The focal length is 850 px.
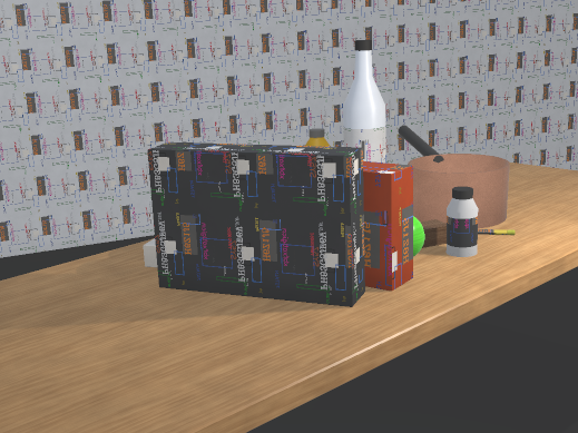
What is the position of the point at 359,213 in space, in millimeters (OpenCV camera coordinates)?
(89, -4, 1086)

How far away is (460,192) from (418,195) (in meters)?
0.190

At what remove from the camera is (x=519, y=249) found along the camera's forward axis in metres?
1.289

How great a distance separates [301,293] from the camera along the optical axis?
110.5cm

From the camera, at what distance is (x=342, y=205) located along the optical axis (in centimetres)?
105.3

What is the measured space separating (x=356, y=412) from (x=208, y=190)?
160.6cm

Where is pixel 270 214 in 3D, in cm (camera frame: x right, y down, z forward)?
(-2.4, -0.3, 109.3)

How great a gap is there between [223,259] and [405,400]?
1.640 meters

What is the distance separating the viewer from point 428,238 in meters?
1.318

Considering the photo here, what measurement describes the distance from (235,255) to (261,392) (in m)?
0.297

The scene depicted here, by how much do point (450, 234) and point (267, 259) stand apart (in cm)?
31.1

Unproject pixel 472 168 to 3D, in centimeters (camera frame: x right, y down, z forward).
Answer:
(33.0, -8.6, 153.7)

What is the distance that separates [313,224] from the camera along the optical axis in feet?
3.523

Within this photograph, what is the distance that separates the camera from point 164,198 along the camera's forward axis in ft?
3.758

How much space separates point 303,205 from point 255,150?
95 mm

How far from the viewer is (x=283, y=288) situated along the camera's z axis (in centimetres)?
111.3

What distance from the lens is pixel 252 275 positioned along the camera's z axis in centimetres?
112.5

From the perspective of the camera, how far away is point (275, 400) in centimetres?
86.3
